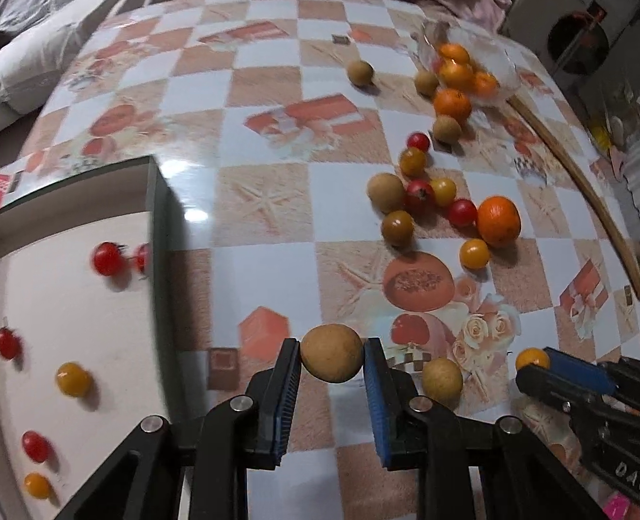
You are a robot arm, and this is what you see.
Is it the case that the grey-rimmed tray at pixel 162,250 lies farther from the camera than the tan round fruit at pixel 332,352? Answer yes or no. Yes
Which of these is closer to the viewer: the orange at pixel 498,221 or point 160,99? Between the orange at pixel 498,221 and point 160,99, the one more in the foreground is the orange at pixel 498,221.
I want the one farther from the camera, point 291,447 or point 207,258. In terms of distance to the camera, between point 291,447 and point 207,258 the larger belongs to point 207,258.
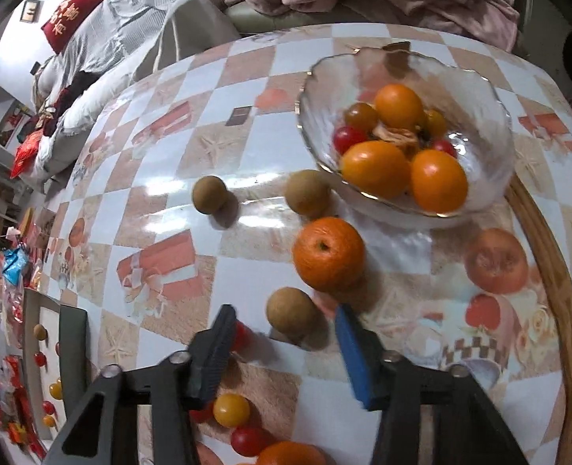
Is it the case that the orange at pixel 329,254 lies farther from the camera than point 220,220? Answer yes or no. No
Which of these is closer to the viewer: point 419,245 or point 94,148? Between point 419,245 and point 94,148, the one more in the foreground is point 419,245.
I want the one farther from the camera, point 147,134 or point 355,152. In terms of distance to the camera, between point 147,134 and point 355,152 the larger belongs to point 147,134.
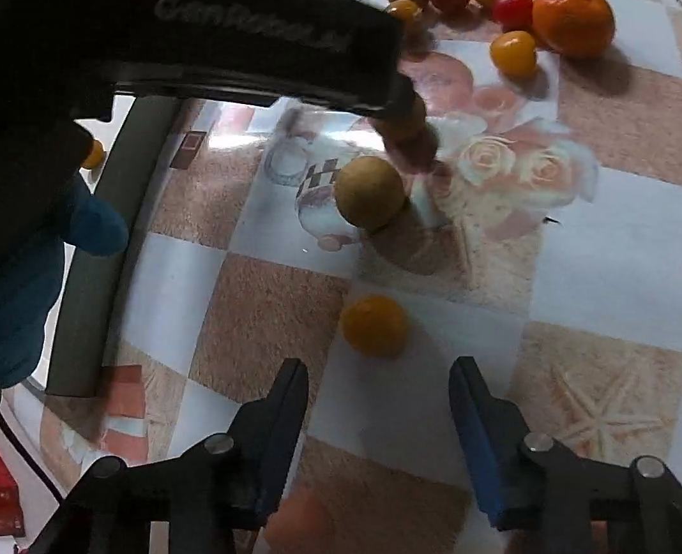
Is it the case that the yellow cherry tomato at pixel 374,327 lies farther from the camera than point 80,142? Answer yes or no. Yes
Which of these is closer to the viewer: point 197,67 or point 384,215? Between point 197,67 and point 384,215, the one more in the foreground is point 197,67.
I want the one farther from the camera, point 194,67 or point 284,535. In terms of distance to the camera, between point 194,67 and point 284,535 the larger belongs to point 284,535.
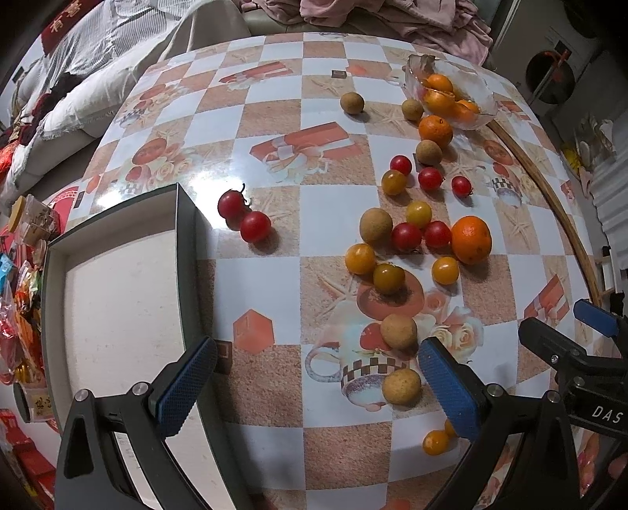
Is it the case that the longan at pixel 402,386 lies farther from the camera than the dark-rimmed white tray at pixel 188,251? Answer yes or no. No
